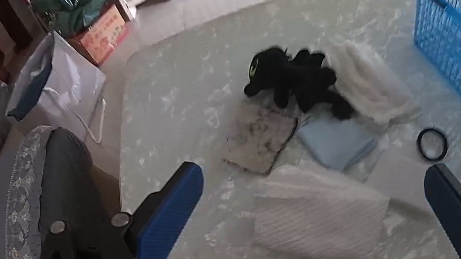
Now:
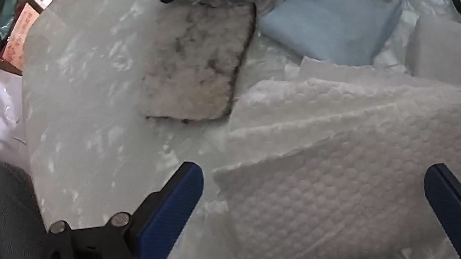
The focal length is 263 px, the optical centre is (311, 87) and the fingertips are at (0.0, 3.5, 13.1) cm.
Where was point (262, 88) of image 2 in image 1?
[285, 168]
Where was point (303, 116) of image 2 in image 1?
[298, 184]
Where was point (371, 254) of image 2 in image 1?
[310, 256]
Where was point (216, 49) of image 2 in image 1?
[271, 138]
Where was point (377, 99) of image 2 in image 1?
[333, 187]
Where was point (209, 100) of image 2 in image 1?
[261, 162]
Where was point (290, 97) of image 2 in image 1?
[295, 175]
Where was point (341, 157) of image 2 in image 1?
[309, 206]
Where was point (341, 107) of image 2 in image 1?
[316, 186]
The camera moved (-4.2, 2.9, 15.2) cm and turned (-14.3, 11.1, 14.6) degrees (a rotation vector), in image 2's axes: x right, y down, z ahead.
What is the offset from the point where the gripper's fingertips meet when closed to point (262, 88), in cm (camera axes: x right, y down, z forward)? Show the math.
Match in image 1: (285, 168)
Lens distortion: too large to triangulate
Depth: about 12.1 cm
Right of the camera = (x - centre x) * depth / focal length = (262 - 311) * 12.1 / 263 = -2.3 cm
Down from the camera = (y - centre y) * depth / focal length = (88 - 87) * 12.1 / 263 = 0.0 cm
Offset = (right, down, depth) - fingertips = (-2.3, 0.0, 12.1) - (0.0, 3.5, 13.1) = (-2.3, -3.5, -1.0) cm
Between the fingers? no
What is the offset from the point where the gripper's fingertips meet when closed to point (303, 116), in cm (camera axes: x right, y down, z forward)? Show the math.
Match in image 1: (298, 184)
Lens distortion: small
With the camera's turn undone = (298, 184) rotated by (14.3, -11.1, -14.6) degrees = (265, 123)
Parallax in x = 265 - 303 = -38 px
Pixels from centre = 265 - 311 = -46 px
Depth = (focal length * move right - pixels from centre * move ahead) / parallax = (263 * (-4.2) - (-46) * 15.2) / (-38) = (-1104.6 - (-699.2)) / (-38) = -405.4 / (-38) = 10.7 cm
Right of the camera = (x - centre x) * depth / focal length = (303 - 311) * 10.7 / 263 = -0.3 cm
Down from the camera = (y - centre y) * depth / focal length = (116 - 87) * 10.7 / 263 = 1.2 cm
Offset = (right, down, depth) - fingertips = (-0.3, 1.2, 10.7) - (0.0, 3.5, 13.1) = (-0.3, -2.3, -2.4) cm
Between the fingers? no
